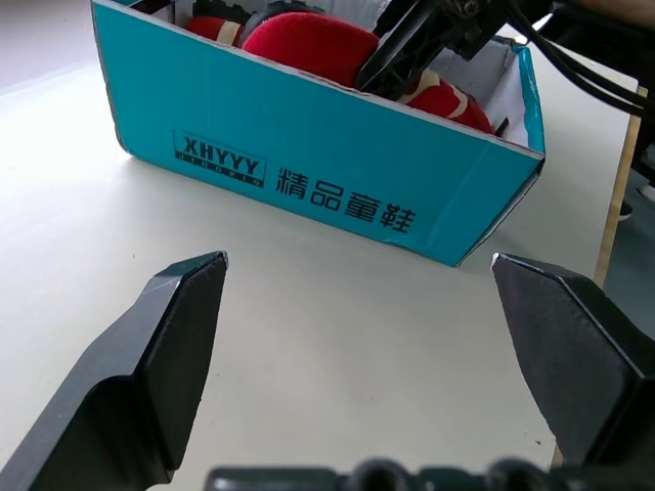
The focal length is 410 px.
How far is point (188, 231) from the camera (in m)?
0.216
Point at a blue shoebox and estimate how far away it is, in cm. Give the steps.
Location: (306, 184)
Edge pixels: (110, 106), (541, 162)
Apparent size = sqrt((541 - 110)^2 + (162 - 106)^2) = 435 px
Physical size ≈ 21.7 cm
Depth = focal length * physical size / apparent size = 410 * 21.7 / 435 = 20.5 cm
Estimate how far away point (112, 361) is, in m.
0.060
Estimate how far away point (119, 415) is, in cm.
6.0
